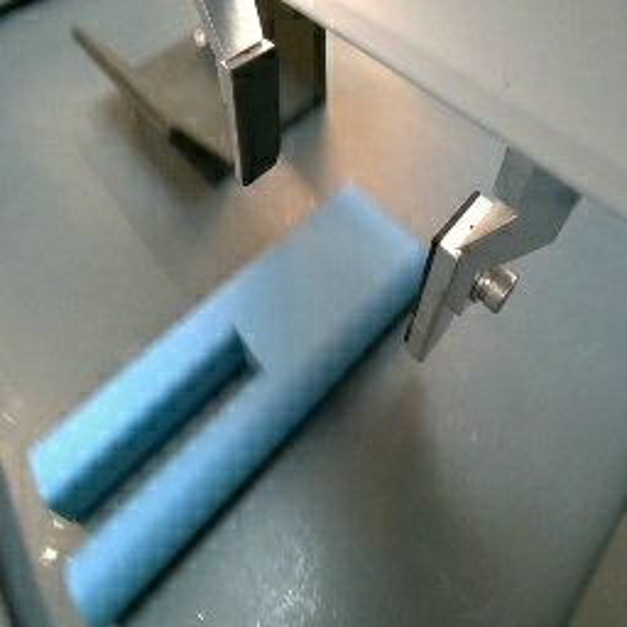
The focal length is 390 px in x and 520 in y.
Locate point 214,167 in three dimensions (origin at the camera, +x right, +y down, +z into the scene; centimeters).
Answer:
(-5.3, -6.5, 22.3)

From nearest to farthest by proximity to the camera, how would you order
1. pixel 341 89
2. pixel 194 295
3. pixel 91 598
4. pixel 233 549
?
1. pixel 91 598
2. pixel 233 549
3. pixel 194 295
4. pixel 341 89

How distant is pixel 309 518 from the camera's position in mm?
132

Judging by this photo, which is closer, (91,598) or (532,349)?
(91,598)

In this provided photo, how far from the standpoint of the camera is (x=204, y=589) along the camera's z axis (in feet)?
0.41

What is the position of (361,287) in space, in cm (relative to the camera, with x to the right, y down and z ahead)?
(2.2, -0.8, 15.1)

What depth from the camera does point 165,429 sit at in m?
0.14

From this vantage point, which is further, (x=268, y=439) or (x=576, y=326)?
(x=576, y=326)

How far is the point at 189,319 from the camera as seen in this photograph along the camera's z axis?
149 mm

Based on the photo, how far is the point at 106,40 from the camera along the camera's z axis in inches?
12.13

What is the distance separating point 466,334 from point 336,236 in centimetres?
6.3

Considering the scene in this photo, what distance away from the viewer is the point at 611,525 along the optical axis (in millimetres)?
125

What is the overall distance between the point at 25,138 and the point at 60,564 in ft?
0.72

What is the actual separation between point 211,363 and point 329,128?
0.466 feet

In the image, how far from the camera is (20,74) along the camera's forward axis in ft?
0.95

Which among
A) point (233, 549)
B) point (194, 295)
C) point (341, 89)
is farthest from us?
point (341, 89)

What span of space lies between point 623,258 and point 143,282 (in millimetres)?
225

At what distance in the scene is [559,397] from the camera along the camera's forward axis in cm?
14.6

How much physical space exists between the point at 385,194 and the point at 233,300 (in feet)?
0.32

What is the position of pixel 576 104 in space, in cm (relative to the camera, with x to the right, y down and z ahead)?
(3.9, -2.3, 5.5)

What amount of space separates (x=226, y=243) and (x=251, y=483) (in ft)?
0.31

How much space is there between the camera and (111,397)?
13.6 cm
